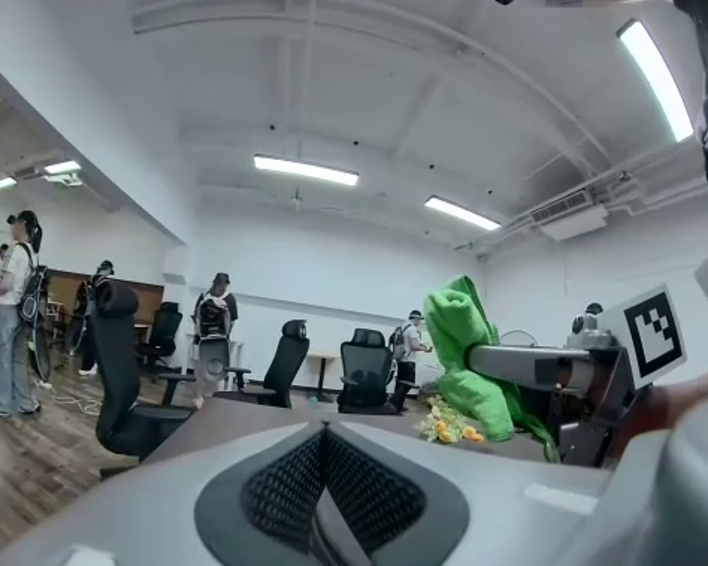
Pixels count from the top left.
range to the spot at [366, 360]:
2.03 m.
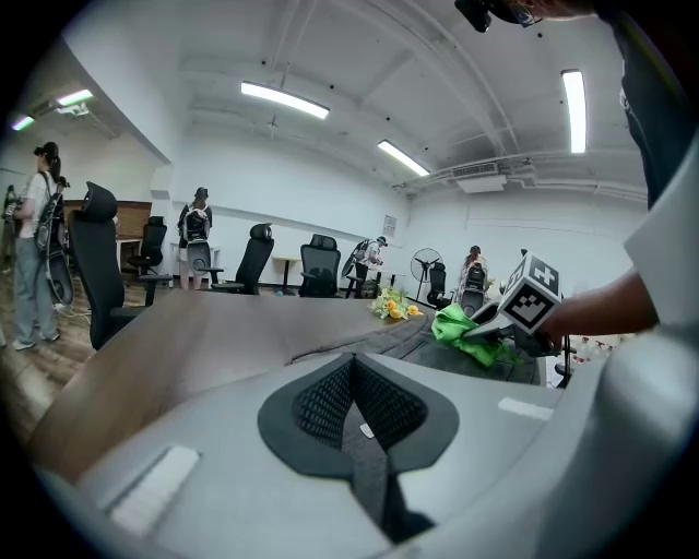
range to the spot at [354, 411]:
0.17 m.
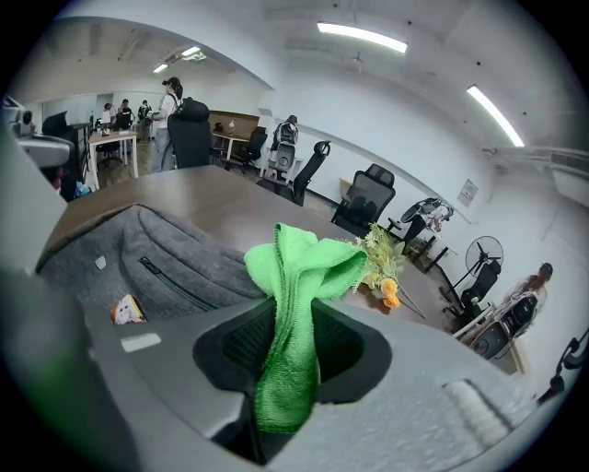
range to the spot at [288, 106]:
2.59 m.
